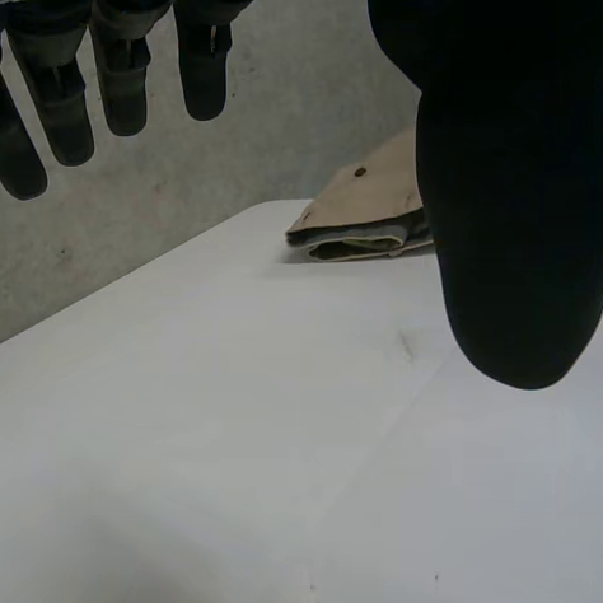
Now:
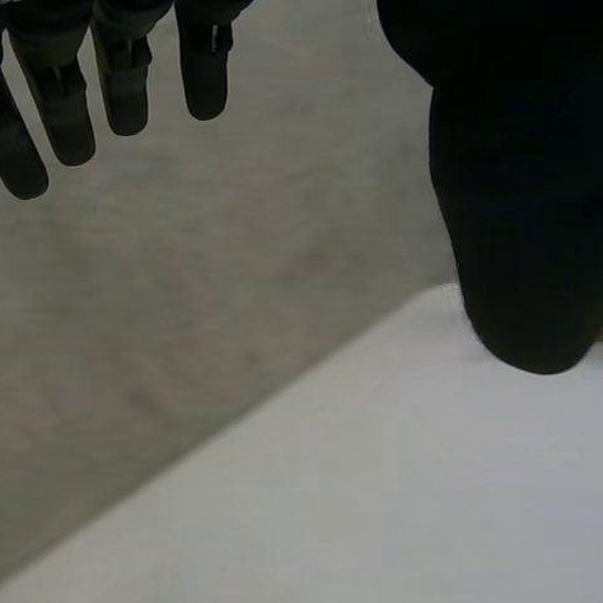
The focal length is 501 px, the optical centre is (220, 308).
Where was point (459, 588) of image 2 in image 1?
[189, 457]
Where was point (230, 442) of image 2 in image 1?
[31, 338]
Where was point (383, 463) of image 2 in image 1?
[162, 356]
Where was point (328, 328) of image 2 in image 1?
[149, 233]
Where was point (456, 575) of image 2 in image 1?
[189, 447]
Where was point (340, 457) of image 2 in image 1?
[127, 351]
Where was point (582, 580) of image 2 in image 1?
[283, 444]
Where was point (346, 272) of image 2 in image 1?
[173, 178]
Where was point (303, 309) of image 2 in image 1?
[123, 211]
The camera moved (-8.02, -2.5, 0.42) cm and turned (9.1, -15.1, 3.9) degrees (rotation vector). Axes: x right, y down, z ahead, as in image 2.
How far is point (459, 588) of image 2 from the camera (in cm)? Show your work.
Match in image 1: (189, 457)
Lens distortion: small
Without the rotation = (189, 457) rotated by (-9.1, 15.1, -3.9) degrees = (339, 551)
Disparity in x = 339 − 459 = -120 px
Pixels from centre = 339 − 220 = 119 px
Depth = (focal length × move right − pixels from centre × move ahead) ÷ disparity = (501 × (-8.02) − 119 × 0.42) ÷ (-120) = (-4018.02 − 49.98) ÷ (-120) = -4068 ÷ (-120) = 33.9 cm
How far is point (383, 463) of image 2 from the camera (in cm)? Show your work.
Match in image 1: (162, 356)
Lens distortion: small
Without the rotation = (162, 356) rotated by (-9.1, 15.1, -3.9) degrees = (302, 439)
Disparity in x = 302 − 383 = -81 px
Pixels from centre = 302 − 220 = 82 px
Depth = (focal length × move right − pixels from centre × move ahead) ÷ disparity = (501 × (-8.02) − 82 × 0.42) ÷ (-81) = (-4018.02 − 34.44) ÷ (-81) = -4052.46 ÷ (-81) = 50.0 cm
